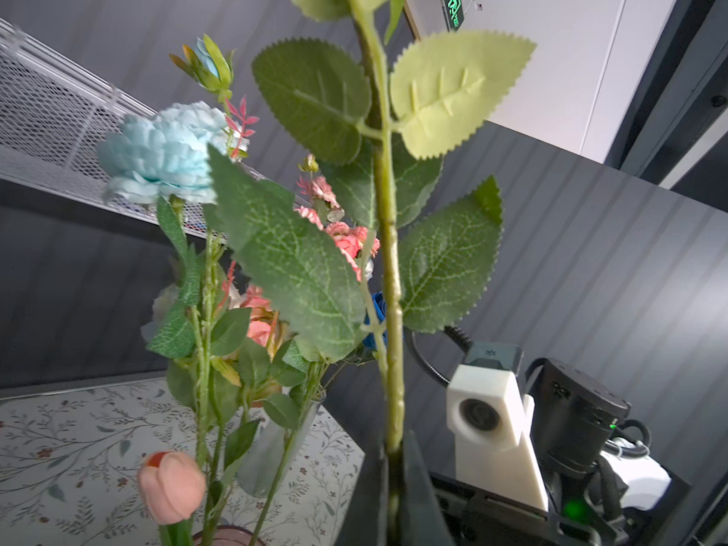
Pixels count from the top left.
Depth estimate for the point at (215, 327), please. Measure in mm. Roughly is fine.
Answer:
From the viewpoint of this photo, the point at (215, 327) is 243 millimeters away.
How much is the distance from the point at (528, 333) to the point at (689, 246) in mm? Roughly is fine.
Answer:
The distance separating the point at (528, 333) and the point at (689, 246) is roughly 378 millimeters.
Tell me: the point at (513, 283) or the point at (495, 72), which is nearer the camera?
Answer:
When the point at (513, 283) and the point at (495, 72) are compared by distance to the camera, the closer is the point at (495, 72).
